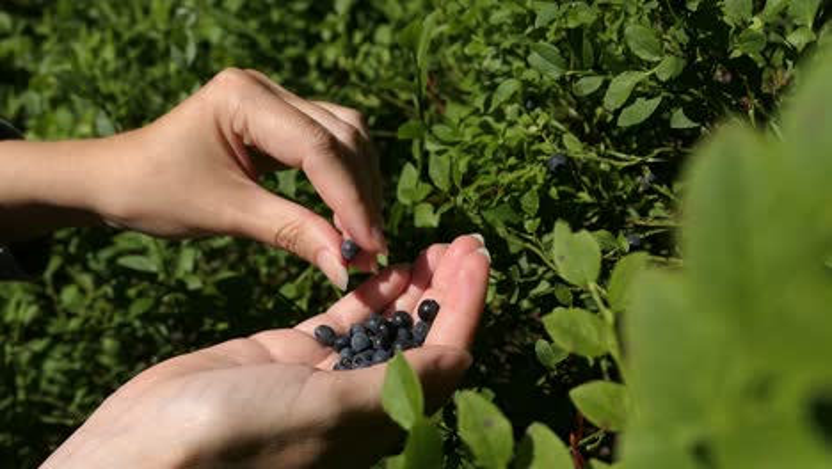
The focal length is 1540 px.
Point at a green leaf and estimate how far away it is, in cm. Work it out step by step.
Pixel: (402, 393)
Endpoints: (397, 354), (408, 429)
Apparent span = √((408 − 397)² + (429 − 354)²) = 76 px
True span ≈ 2.6 cm
Distance from the camera = focal length × true span / apparent span = 1540 × 2.6 / 76 = 52.7 cm
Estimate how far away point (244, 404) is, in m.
0.733
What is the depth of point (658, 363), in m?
0.433
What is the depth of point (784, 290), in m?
0.416
